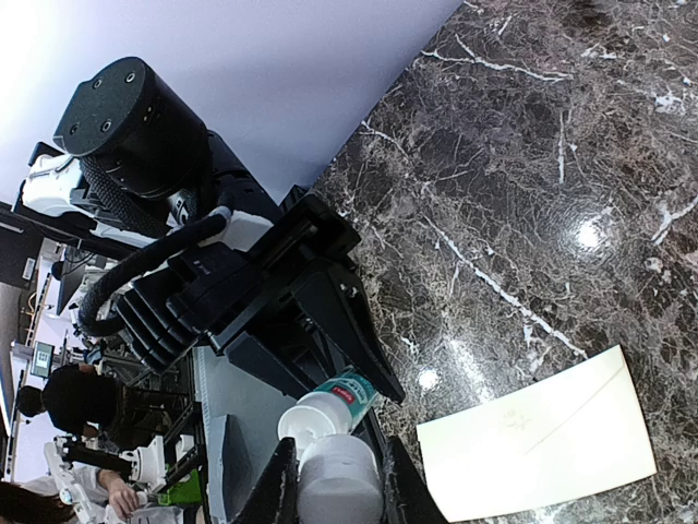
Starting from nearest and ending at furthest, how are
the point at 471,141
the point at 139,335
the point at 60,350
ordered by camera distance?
1. the point at 139,335
2. the point at 471,141
3. the point at 60,350

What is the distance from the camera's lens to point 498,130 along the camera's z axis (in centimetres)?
38.9

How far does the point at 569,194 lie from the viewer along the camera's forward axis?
305 millimetres

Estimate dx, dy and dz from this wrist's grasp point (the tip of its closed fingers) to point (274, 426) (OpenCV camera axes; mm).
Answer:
(-105, 212, 466)

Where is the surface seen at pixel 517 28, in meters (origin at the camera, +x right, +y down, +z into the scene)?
(0.240, -0.314, 0.395)

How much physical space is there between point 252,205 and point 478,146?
31.8cm

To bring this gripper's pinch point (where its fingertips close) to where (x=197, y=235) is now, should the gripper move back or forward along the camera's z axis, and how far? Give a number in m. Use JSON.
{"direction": "forward", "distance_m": 0.021}

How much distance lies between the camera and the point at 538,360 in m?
0.290

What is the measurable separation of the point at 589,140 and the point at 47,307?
4093 millimetres

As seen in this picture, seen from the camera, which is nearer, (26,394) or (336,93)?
(336,93)

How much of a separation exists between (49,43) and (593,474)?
855 millimetres

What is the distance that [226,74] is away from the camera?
540 mm

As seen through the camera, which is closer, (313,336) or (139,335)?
(139,335)

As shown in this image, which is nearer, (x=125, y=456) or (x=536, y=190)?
(x=536, y=190)

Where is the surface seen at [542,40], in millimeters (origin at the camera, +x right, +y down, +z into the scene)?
(253, -275, 361)

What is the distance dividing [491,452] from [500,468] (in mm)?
18

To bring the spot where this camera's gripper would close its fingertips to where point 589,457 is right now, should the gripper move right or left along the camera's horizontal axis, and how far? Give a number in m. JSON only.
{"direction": "right", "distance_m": 0.199}

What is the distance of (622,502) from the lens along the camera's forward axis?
0.620ft

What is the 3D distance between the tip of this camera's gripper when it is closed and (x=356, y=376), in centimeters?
7.3

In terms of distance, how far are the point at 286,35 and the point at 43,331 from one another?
3625 mm

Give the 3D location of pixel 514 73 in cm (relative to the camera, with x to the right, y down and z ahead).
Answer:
(21.7, -23.3, 38.7)

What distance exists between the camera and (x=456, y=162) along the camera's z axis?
429 mm

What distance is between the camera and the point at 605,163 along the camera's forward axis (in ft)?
0.918

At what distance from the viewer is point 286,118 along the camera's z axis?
626mm

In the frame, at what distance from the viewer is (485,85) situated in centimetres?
42.0

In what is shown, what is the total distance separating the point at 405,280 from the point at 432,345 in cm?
9.2

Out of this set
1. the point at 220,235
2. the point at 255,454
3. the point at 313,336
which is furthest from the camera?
the point at 255,454
